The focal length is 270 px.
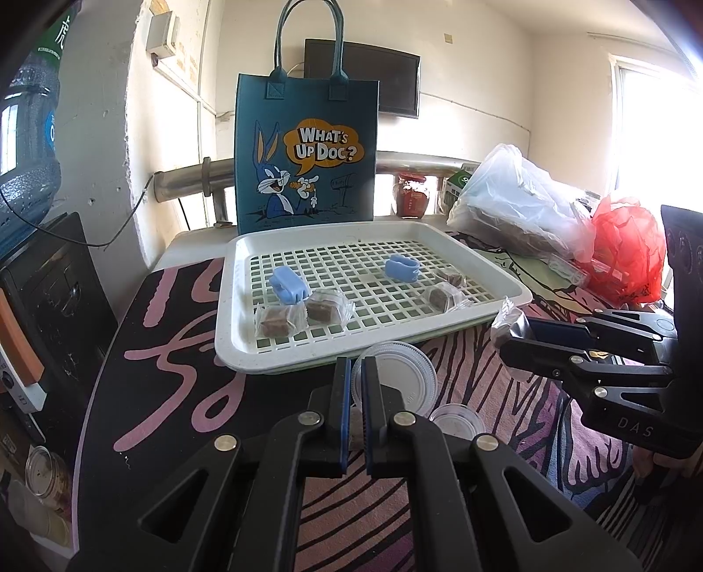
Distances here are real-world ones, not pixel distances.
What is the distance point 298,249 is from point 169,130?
0.497 metres

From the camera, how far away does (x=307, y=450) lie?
0.068 meters

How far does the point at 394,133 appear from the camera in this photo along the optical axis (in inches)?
60.81

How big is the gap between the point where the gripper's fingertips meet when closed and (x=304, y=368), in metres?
0.088

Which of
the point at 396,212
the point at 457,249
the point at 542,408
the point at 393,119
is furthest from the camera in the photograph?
the point at 393,119

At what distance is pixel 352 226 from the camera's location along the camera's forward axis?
403 millimetres

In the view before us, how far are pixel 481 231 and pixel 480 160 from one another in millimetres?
1901

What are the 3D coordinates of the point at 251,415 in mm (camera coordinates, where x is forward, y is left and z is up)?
(166, 71, -84)

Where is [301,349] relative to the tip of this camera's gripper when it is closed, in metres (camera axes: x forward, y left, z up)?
(0.045, 0.034, -0.001)

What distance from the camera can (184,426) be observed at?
0.483ft

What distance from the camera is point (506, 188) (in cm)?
44.1

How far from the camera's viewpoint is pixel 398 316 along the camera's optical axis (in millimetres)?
256

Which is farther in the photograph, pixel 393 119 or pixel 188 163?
pixel 393 119

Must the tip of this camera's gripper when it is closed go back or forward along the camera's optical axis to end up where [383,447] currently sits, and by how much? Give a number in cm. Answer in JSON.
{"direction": "back", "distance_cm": 6.1}

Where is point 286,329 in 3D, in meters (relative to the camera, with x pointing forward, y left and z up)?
(0.214, 0.054, -0.028)

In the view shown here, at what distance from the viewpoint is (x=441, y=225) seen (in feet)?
1.855

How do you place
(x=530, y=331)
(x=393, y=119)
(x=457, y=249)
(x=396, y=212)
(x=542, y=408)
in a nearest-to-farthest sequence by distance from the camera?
(x=530, y=331) → (x=542, y=408) → (x=457, y=249) → (x=396, y=212) → (x=393, y=119)

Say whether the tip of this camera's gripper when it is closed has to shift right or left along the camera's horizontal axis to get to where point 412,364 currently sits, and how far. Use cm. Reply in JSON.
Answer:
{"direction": "right", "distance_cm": 3.1}

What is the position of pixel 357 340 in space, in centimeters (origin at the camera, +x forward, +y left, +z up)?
(18.6, -0.3, -3.1)

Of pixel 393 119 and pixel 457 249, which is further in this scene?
pixel 393 119

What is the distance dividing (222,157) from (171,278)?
1.325 metres

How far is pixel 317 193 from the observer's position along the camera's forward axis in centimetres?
46.4

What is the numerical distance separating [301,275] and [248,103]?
12.22 inches

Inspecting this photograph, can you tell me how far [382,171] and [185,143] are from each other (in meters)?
0.601

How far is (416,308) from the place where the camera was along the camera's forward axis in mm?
268

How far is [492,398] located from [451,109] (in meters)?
2.099
